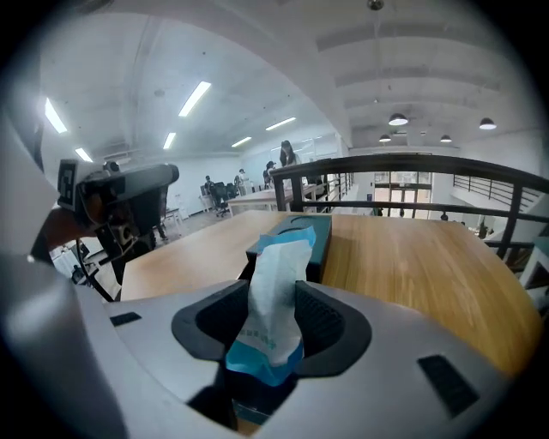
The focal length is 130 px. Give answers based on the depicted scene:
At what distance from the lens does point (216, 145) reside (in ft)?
19.558

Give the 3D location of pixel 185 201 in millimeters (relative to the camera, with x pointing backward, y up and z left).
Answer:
(-5348, 739, 4138)

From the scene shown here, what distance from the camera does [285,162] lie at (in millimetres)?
2231

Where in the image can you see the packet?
(275, 295)

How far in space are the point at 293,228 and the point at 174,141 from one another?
6730 mm

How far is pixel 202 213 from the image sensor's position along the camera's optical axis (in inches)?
232.83

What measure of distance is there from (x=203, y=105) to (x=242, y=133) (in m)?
2.910

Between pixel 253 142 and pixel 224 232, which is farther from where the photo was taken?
pixel 253 142

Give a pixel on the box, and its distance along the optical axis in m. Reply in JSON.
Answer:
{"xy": [322, 236], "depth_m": 0.293}

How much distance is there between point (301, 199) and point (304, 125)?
562.6 centimetres

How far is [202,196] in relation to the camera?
215.23 inches

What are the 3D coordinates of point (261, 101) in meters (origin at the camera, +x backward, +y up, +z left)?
(-3.551, 3.987, 0.449)

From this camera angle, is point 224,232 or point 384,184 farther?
point 384,184

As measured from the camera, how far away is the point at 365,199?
6.929m

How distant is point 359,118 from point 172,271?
728.8cm

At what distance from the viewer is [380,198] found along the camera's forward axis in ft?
21.270

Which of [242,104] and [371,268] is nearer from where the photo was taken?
[371,268]

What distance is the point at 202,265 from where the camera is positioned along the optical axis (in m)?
0.373

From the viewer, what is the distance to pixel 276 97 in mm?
3392
